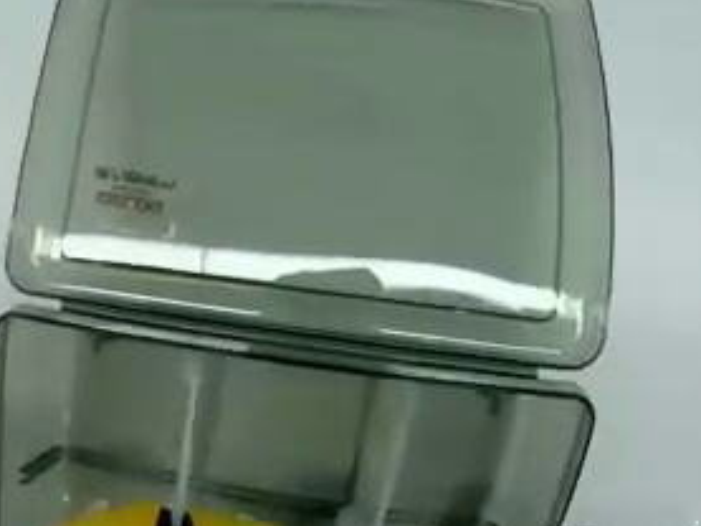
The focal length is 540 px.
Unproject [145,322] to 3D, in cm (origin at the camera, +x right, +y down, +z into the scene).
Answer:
(-5.0, 1.5, 12.5)

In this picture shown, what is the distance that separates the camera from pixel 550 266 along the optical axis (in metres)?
0.140

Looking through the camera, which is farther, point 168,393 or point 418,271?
point 168,393

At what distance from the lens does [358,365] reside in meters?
0.126

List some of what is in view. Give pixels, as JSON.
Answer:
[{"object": "clear divider", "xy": [188, 410]}]

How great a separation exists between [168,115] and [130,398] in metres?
0.093

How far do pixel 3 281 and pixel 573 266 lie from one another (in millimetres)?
186

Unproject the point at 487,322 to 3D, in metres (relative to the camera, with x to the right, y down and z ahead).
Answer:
(0.036, 0.015, 0.134)

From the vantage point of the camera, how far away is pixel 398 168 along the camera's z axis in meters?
0.141

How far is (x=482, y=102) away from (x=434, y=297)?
0.181ft

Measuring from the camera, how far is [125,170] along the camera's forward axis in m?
0.137

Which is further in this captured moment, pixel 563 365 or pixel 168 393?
pixel 168 393

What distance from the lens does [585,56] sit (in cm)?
14.0

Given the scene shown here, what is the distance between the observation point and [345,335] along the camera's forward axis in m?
0.129

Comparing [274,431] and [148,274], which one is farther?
[274,431]

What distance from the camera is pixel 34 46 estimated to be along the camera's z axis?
16.2 centimetres

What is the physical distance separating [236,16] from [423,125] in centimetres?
6.1

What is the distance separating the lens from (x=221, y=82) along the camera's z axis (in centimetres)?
14.0
